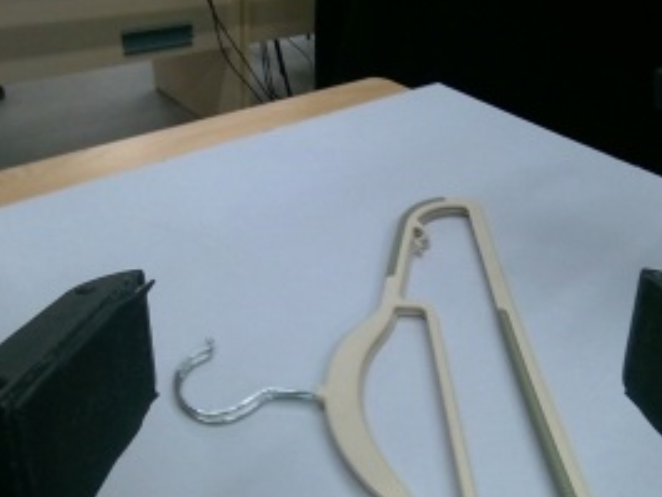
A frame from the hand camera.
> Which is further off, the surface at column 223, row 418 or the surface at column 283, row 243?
The surface at column 283, row 243.
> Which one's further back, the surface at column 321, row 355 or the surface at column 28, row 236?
The surface at column 28, row 236.
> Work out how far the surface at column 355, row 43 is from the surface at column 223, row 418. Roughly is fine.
Roughly 143cm.
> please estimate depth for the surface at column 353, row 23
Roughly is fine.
Roughly 150cm.
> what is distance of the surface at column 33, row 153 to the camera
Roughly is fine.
Roughly 168cm.
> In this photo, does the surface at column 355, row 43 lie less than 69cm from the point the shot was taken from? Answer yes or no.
No.
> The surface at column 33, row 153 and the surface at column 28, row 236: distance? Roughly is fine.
Roughly 149cm.
